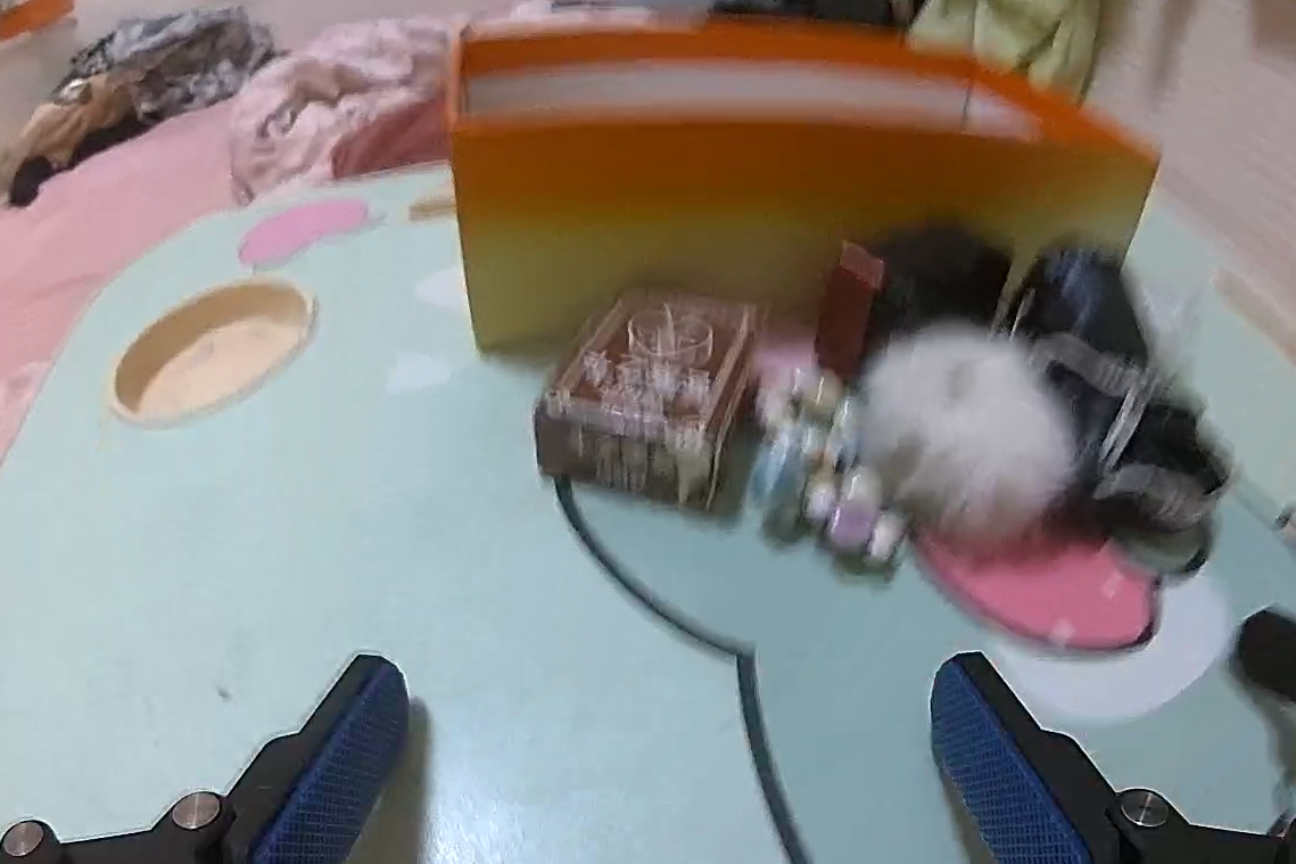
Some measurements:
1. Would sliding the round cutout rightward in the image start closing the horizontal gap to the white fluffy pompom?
yes
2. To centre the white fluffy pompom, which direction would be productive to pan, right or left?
right
